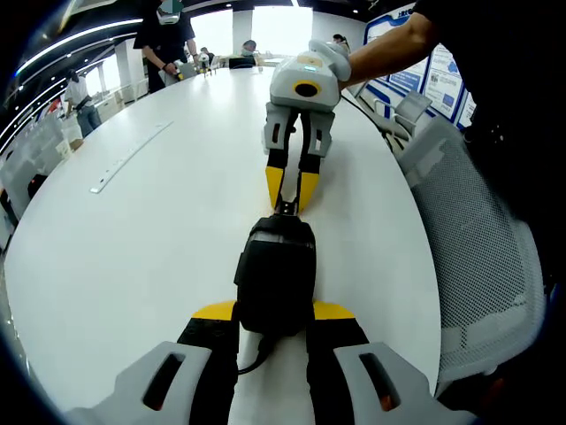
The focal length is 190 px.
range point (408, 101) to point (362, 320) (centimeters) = 251.3
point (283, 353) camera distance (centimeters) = 13.3
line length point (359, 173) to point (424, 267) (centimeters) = 19.8
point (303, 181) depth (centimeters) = 21.7
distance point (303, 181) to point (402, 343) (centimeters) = 22.9
